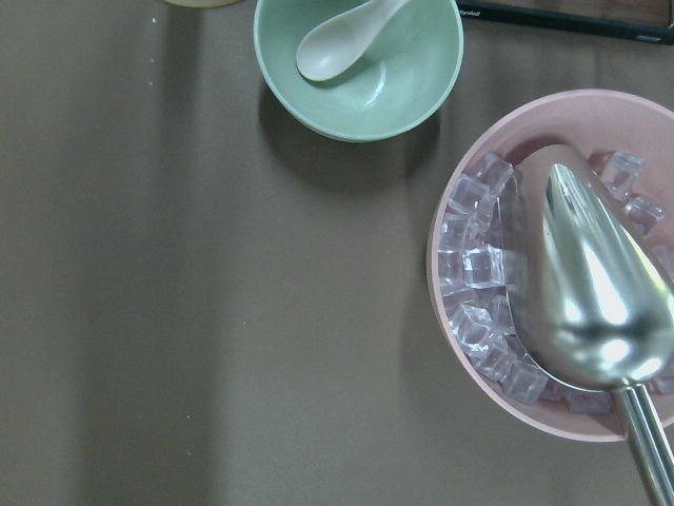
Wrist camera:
The spot at pixel (23, 156) appears at a camera distance of 13.4 inches.
Looking at the spot at pixel (367, 467) and the spot at pixel (478, 380), what sits nearer the lens is the spot at pixel (478, 380).
The spot at pixel (554, 300) lies at roughly 11.1 inches from the camera.
The estimated depth of the spot at pixel (207, 167) from the camera is 13.9 inches.
Judging by eye, the spot at pixel (303, 137) is 14.1 inches from the camera.
The depth of the spot at pixel (313, 150) is 14.1 inches.
From the spot at pixel (313, 150) to the spot at pixel (478, 380) it is 7.7 inches.
